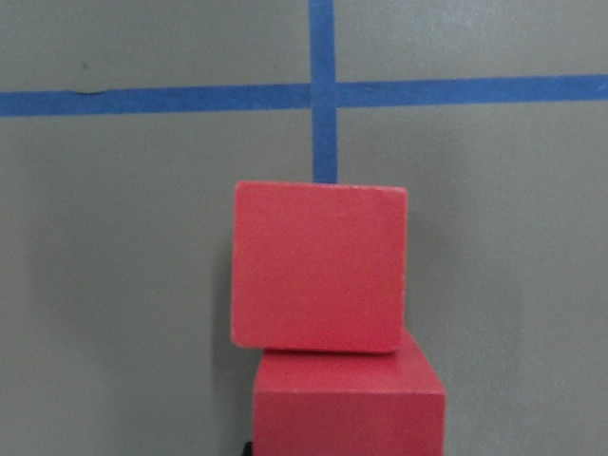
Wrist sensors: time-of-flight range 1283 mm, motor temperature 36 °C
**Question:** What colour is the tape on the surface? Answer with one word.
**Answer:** Blue

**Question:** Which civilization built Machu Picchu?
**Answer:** The Inca built Machu Picchu.

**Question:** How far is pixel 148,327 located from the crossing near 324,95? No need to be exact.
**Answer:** About 12 cm.

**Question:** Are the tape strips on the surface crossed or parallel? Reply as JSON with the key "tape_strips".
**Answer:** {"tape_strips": "crossed"}

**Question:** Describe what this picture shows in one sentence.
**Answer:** Two red block-shaped objects are seen close up over a grey surface marked with crossing strips of blue tape.

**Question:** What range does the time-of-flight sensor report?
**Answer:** 1283 mm

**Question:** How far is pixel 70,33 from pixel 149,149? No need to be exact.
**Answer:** roughly 6 cm

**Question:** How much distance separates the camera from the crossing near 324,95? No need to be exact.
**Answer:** 18 cm from the camera.

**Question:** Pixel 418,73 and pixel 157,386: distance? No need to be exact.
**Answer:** Around 17 cm.

